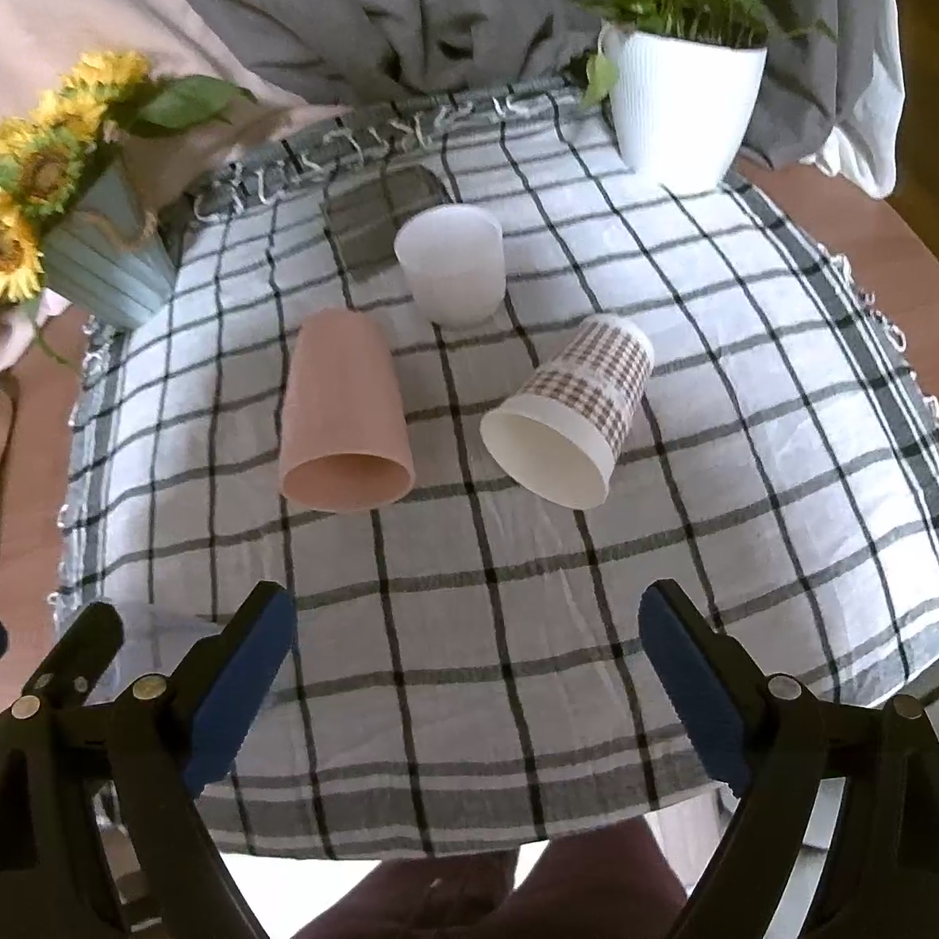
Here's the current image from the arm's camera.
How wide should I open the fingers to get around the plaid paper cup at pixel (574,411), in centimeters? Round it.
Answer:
I'd put it at 6 cm.
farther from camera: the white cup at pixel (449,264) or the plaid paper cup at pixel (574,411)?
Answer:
The white cup is more distant.
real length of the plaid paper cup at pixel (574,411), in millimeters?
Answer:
My estimate is 105 mm.
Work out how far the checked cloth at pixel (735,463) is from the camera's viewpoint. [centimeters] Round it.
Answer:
It's 26 cm away.
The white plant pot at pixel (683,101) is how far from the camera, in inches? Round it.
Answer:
11 in, roughly.
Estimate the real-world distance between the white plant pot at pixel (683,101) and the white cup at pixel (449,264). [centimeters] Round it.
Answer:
My estimate is 24 cm.
